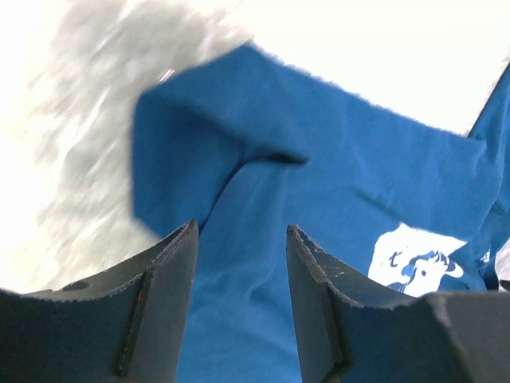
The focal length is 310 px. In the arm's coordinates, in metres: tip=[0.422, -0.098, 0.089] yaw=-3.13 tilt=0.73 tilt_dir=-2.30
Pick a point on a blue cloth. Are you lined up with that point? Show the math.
Blue cloth: pixel (252, 148)
Going straight down, the gripper lands at: (190, 186)
Gap right in the image ≈ 0.046 m
Gap up in the image ≈ 0.021 m
Image right, in the arm's axes = (cos(yaw), sin(yaw)) = (cos(-3.13), sin(-3.13)) = (-1.000, -0.012)
Image up, in the arm's axes = (-sin(yaw), cos(yaw)) = (0.012, -1.000)
Move = gap right · image right + gap up · image up = 0.046 · (-1.000, -0.012) + 0.021 · (0.012, -1.000) = (-0.046, -0.022) m
New position = tip + move = (0.422, -0.098) + (-0.046, -0.022) = (0.376, -0.120) m
Length of the move = √((-0.046)² + (-0.022)²) = 0.051 m
Lined up (within 0.02 m)? 0.051 ≥ 0.02, so no
